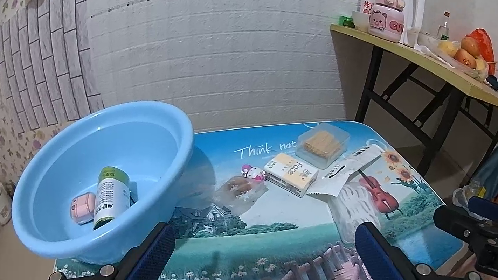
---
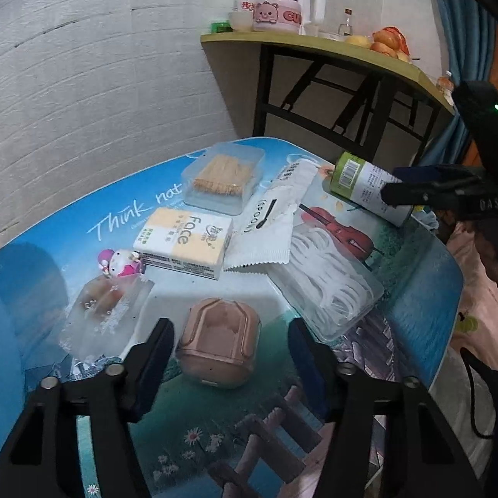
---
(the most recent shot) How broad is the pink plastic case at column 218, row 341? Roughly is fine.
36mm
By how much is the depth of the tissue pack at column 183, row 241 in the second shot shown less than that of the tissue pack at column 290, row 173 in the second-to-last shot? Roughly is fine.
123mm
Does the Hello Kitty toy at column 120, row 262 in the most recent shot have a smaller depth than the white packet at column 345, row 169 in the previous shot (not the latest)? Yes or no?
yes
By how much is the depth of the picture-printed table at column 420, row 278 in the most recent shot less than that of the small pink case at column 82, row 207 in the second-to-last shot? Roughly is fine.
28mm
